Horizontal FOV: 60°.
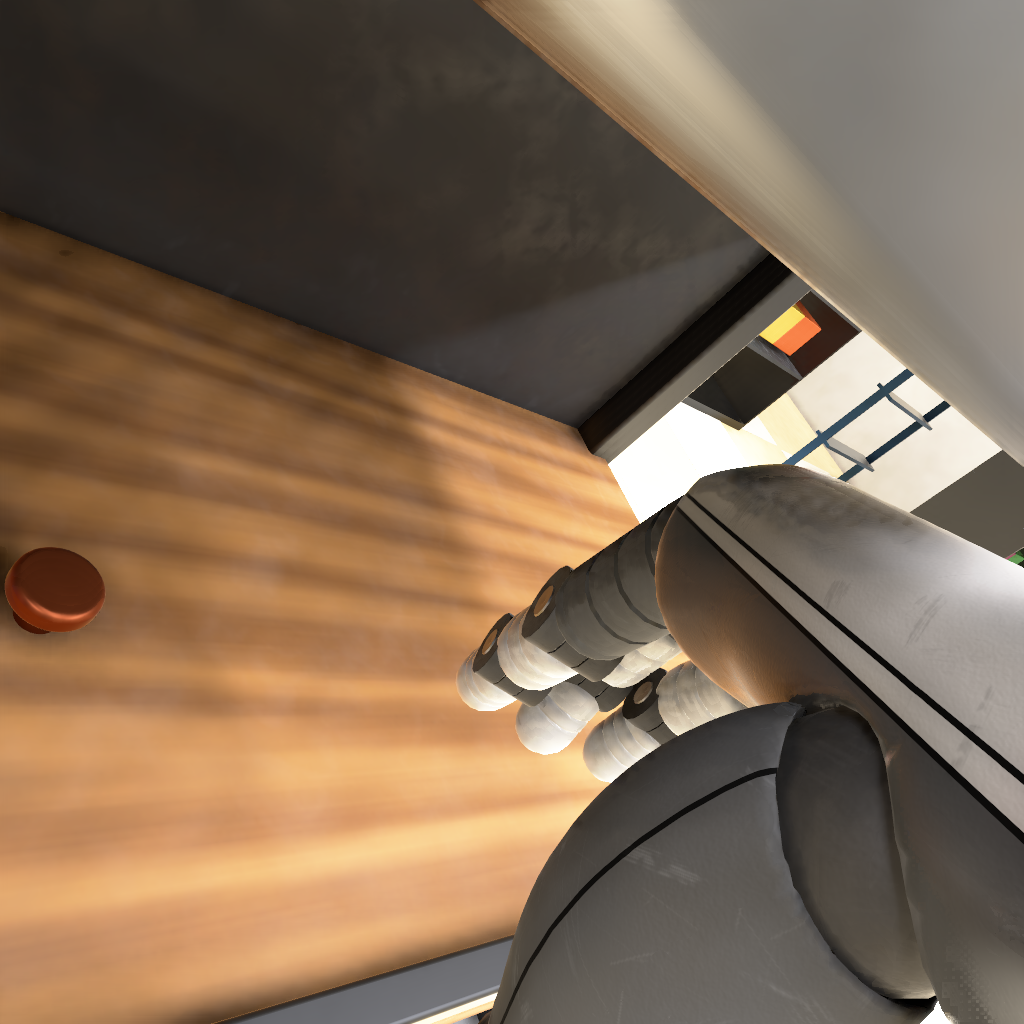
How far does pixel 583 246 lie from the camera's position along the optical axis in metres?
0.756

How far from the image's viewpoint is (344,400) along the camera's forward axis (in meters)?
0.686

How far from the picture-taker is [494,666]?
0.821 ft

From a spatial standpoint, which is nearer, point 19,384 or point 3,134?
point 19,384

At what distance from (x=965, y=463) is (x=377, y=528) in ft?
20.629

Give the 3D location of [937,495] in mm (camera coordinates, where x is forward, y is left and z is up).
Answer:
(4513, -2181, 85)

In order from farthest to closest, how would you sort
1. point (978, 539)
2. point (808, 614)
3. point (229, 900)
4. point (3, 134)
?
point (978, 539) → point (3, 134) → point (229, 900) → point (808, 614)

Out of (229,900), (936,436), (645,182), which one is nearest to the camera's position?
(229,900)

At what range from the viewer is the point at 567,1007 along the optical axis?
105 millimetres

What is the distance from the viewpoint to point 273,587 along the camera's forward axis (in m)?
0.510

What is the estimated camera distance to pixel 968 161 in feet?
0.136

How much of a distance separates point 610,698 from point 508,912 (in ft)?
0.880

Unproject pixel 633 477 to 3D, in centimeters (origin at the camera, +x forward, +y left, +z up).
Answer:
(357.4, -49.3, 14.0)

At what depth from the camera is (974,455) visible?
5989mm

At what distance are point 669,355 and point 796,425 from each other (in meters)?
5.899

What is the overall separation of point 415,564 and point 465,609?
4.8 cm

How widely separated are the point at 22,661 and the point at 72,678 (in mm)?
22

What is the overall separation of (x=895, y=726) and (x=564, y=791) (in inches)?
20.17

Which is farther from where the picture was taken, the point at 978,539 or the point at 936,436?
the point at 936,436

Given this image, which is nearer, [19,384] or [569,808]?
[19,384]

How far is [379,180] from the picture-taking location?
62.9 cm

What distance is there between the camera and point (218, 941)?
0.365 m

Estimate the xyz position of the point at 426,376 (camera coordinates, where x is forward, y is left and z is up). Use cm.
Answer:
(80.8, 7.8, 12.4)
